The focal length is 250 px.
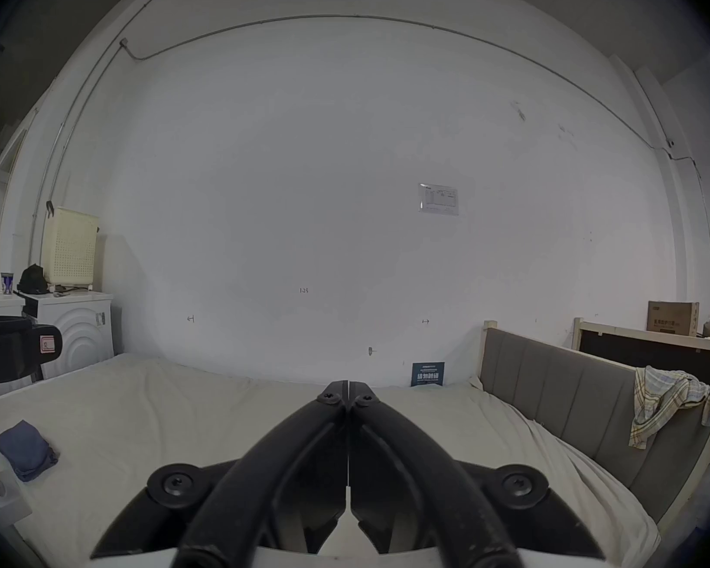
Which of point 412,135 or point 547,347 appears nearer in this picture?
point 547,347

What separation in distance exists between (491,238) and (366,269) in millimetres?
725

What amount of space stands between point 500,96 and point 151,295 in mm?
2679

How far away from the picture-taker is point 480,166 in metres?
1.227

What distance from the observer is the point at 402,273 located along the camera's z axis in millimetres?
1201

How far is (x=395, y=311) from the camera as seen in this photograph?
1196 millimetres

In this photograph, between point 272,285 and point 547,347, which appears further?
point 272,285

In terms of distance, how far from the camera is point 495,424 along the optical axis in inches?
27.18

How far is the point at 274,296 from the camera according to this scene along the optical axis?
3.835ft

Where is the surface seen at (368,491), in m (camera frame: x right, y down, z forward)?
(0.006, 0.083, 0.076)

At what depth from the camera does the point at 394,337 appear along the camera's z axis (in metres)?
1.194

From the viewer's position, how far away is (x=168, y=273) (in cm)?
114.3

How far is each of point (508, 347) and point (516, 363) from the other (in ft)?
0.296

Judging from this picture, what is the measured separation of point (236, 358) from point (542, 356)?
1.366 meters

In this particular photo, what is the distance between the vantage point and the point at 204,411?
695 millimetres

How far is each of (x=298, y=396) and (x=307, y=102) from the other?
1.560 m

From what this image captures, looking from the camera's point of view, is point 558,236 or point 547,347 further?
point 558,236

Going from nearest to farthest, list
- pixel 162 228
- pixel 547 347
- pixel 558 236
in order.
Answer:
pixel 547 347, pixel 162 228, pixel 558 236

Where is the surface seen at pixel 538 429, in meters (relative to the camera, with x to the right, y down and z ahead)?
(0.607, 0.480, 0.572)

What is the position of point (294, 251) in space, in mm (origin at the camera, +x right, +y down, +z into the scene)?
(-296, -160, 1176)

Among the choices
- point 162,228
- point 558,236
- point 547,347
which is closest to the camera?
point 547,347

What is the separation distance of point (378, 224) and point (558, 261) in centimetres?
122.4

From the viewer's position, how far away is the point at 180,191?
3.766 ft
